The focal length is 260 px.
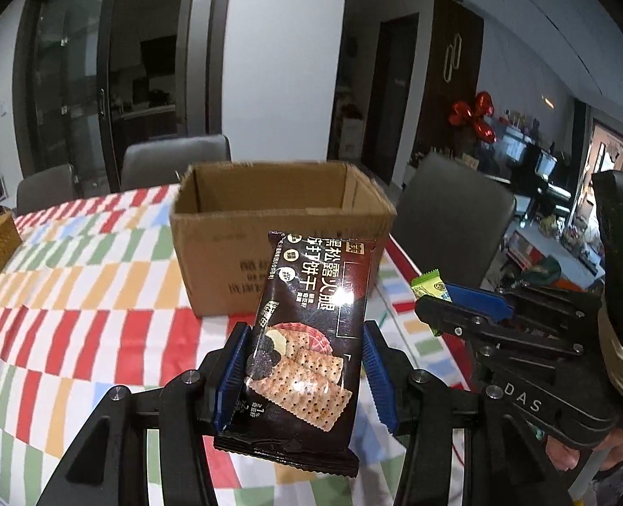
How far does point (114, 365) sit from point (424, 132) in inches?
107.72

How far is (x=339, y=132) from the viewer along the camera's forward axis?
3.407 metres

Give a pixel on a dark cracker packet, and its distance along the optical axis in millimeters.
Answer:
[308,337], 109 millimeters

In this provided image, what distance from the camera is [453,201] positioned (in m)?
0.690

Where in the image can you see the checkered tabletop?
[75,312]

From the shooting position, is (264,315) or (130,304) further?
(130,304)

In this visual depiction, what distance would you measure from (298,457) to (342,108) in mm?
3974

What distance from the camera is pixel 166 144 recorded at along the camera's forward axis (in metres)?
0.680

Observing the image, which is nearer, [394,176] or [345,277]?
[345,277]

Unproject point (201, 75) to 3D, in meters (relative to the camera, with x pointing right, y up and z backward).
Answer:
(-0.595, 0.989, -1.099)

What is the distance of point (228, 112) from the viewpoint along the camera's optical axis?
3.876ft

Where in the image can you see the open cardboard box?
[278, 227]

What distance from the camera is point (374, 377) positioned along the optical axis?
3.61 inches

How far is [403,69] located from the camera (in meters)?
2.242

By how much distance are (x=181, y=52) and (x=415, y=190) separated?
1.514 meters

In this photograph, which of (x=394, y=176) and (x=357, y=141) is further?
(x=357, y=141)

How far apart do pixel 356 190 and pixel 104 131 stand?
5.308 ft

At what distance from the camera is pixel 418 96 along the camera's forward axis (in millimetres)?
2055

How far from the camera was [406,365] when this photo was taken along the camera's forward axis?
0.277 feet

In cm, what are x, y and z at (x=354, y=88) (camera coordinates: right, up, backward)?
(65.6, 245.0, -329.6)
